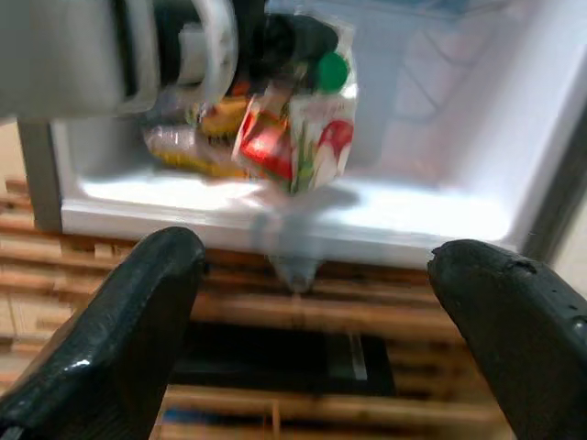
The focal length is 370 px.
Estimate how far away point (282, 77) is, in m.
0.251
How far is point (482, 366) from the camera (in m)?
0.083
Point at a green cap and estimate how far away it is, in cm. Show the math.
Location: (333, 66)
Edges: (333, 52), (333, 93)
Apparent size = 93 − 52 = 41 px
Real size ≈ 2.7 cm
Distance from the camera = focal length × real size ÷ apparent size = 370 × 2.7 ÷ 41 = 24.4 cm
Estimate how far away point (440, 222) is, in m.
0.323
